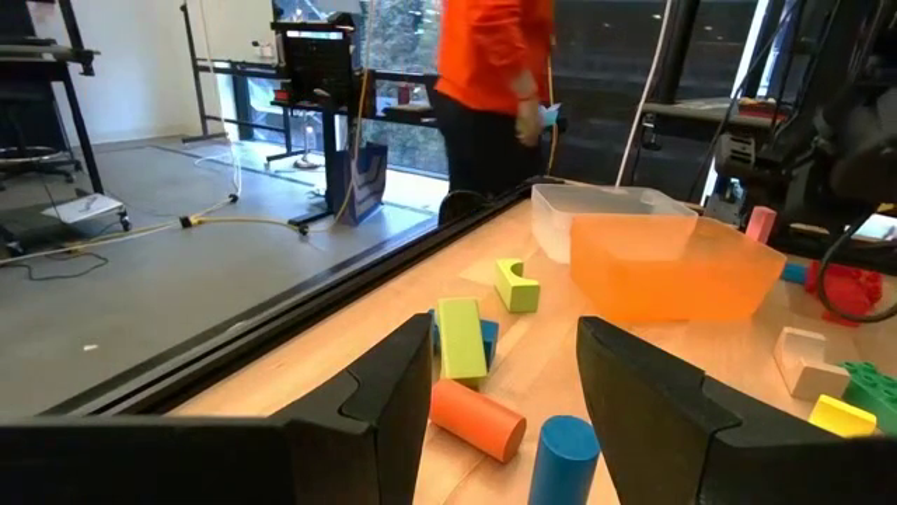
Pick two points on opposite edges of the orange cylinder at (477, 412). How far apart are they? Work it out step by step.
True span ~ 2.9 cm
Edge pixels: (463, 440), (486, 398)
Span in pixels = sqrt((486 - 463)**2 + (440 - 398)**2) = 48 px
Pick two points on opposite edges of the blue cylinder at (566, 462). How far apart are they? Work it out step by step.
True span ~ 2.8 cm
Edge pixels: (535, 457), (595, 468)
Span in pixels = sqrt((595 - 535)**2 + (468 - 457)**2) = 61 px
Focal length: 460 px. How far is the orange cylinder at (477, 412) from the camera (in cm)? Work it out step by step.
Distance = focal length * true span / span in pixels = 460 * 2.9 / 48 = 27.8 cm
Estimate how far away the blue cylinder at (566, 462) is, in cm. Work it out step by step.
Distance = focal length * true span / span in pixels = 460 * 2.8 / 61 = 21.1 cm
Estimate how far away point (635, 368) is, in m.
0.077
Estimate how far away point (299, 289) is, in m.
2.166
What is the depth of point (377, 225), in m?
2.992
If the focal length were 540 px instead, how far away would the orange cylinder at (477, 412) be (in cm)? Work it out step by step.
Distance = focal length * true span / span in pixels = 540 * 2.9 / 48 = 32.6 cm
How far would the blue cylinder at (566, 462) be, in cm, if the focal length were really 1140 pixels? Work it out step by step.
Distance = focal length * true span / span in pixels = 1140 * 2.8 / 61 = 52.3 cm
